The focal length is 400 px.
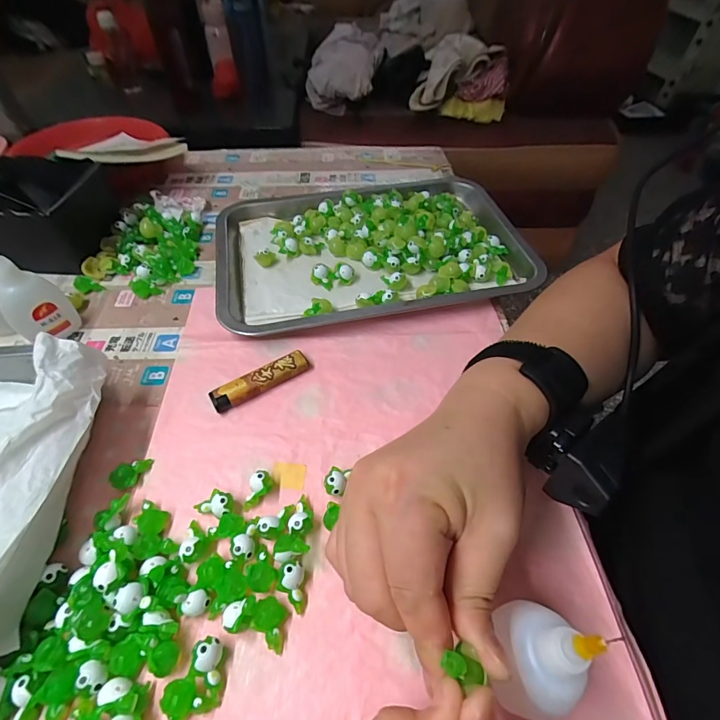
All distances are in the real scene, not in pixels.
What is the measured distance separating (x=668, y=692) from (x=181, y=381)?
0.387 meters

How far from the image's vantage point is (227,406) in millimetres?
307

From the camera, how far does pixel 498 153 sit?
94.9 centimetres

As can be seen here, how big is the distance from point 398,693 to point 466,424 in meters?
0.143

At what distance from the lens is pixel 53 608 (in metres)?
0.222

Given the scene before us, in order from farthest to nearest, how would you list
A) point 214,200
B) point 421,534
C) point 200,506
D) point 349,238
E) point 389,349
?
point 214,200, point 349,238, point 389,349, point 200,506, point 421,534

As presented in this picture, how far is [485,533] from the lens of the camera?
16.8 centimetres

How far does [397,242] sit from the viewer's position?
0.394m

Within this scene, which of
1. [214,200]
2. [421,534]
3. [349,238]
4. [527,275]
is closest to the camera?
[421,534]

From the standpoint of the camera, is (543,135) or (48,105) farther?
(48,105)

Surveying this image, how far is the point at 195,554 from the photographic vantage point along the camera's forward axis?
23.4 centimetres

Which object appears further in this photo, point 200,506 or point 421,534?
point 200,506

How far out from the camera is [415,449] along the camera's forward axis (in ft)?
0.575

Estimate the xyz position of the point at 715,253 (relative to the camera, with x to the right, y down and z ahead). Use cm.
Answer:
(20.4, -6.1, 22.9)

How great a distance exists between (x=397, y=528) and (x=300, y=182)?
473 mm

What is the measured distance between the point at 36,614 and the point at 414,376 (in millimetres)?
280

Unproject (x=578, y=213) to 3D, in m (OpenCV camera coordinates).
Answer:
(0.626, -0.420, 1.142)

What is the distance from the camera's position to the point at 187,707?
193 millimetres

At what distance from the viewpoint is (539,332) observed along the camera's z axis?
27.1cm

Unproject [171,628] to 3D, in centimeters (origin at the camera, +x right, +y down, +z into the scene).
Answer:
(-10.0, 14.2, 21.1)

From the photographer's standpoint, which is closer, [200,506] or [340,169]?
[200,506]

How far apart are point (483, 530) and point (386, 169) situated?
0.486 meters

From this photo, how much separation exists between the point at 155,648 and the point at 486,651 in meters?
0.165
